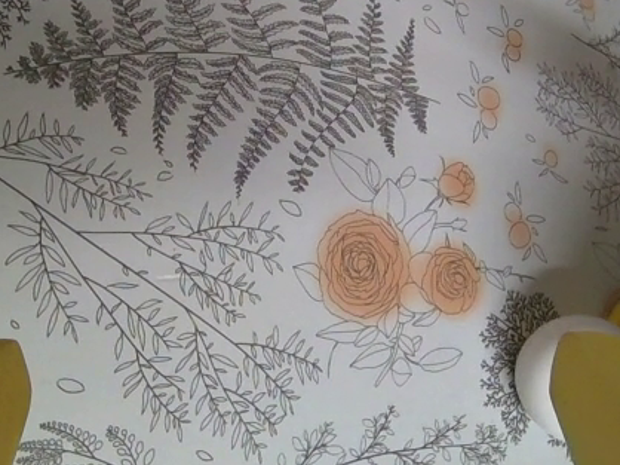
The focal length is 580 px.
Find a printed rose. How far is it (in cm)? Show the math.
Location: (364, 254)
Edge pixels: (359, 211), (366, 322)
Apparent size = sqrt((366 - 359)^2 + (322 - 211)^2) = 111 px
Actual size ≈ 4.1 cm
Distance from the camera = focal length * actual size / apparent size = 580 * 4.1 / 111 = 21.4 cm
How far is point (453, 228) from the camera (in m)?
0.24
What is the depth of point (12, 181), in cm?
17.2
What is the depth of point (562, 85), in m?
0.28
